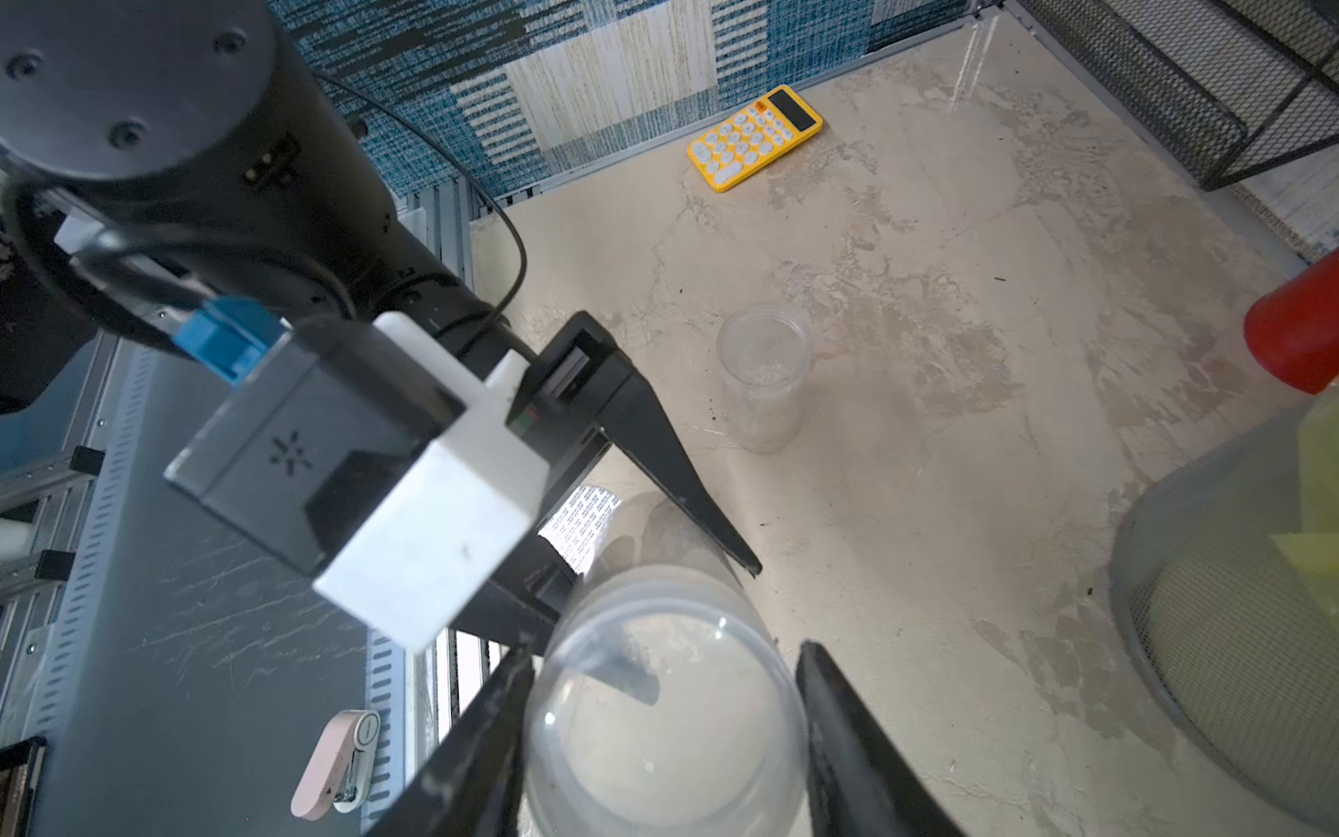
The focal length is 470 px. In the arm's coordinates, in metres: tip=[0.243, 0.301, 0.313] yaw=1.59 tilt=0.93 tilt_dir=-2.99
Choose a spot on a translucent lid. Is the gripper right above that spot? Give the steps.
Translucent lid: at (663, 724)
Spot straight below the gripper: (664, 683)
Gap right in the image ≈ 0.002 m
Gap up in the image ≈ -0.006 m
Image right, in the arm's axes = (cos(yaw), sin(yaw)) = (cos(1.59), sin(1.59)) = (-0.019, 1.000)
Image up, in the arm's axes = (-sin(yaw), cos(yaw)) = (-1.000, -0.019)
Move = gap right · image right + gap up · image up = 0.002 · (-0.019, 1.000) + (-0.006) · (-1.000, -0.019) = (0.006, 0.002) m
Goal = tip + move = (0.243, 0.301) + (0.006, 0.002) = (0.249, 0.303) m
Length of the move = √(0.006² + 0.002²) = 0.006 m
Lined up (within 0.02 m)? 0.006 < 0.02, so yes
